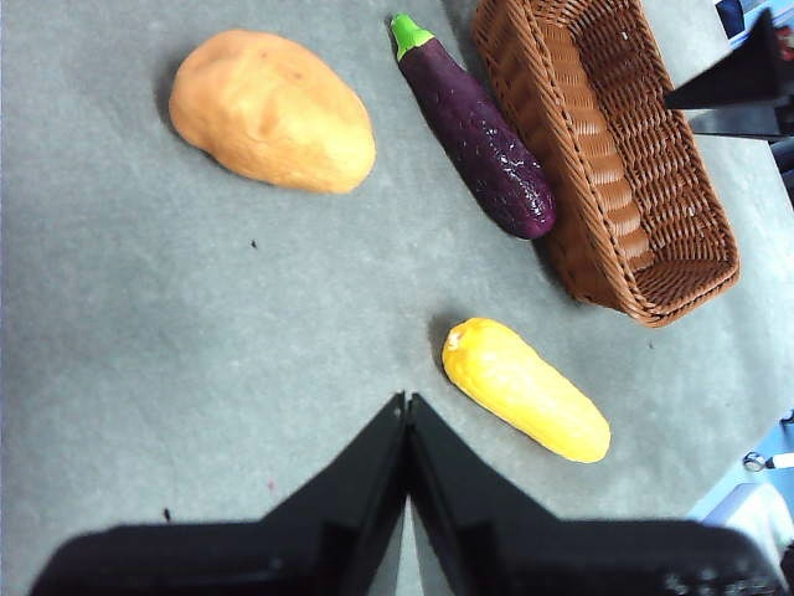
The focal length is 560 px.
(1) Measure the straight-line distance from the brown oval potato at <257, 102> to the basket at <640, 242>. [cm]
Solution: About 35.9 cm
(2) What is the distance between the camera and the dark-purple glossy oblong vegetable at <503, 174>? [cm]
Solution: About 35.0 cm
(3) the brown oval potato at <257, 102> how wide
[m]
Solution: About 0.062 m
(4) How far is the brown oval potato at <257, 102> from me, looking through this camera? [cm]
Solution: About 23.1 cm
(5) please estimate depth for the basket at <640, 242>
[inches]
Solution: About 18.8 in
